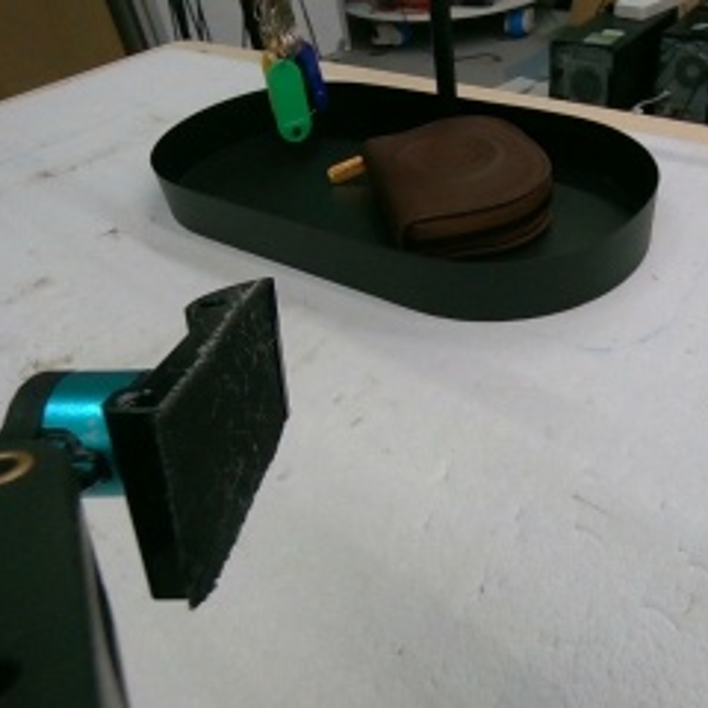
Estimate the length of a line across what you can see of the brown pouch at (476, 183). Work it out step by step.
Real size ≈ 8.1 cm
Edge pixels: (385, 206), (548, 165)
Size in the image = √((548 - 385)² + (206 - 165)²) = 168 px
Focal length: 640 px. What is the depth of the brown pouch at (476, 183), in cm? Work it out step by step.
Distance from the camera = focal length · real size / size in the image = 640 · 8.1 / 168 = 30.9 cm
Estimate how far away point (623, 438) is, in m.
0.218
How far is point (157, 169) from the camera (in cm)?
35.9
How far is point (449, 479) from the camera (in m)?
0.211
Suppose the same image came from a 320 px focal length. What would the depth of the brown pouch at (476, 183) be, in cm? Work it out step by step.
Distance from the camera = focal length · real size / size in the image = 320 · 8.1 / 168 = 15.4 cm
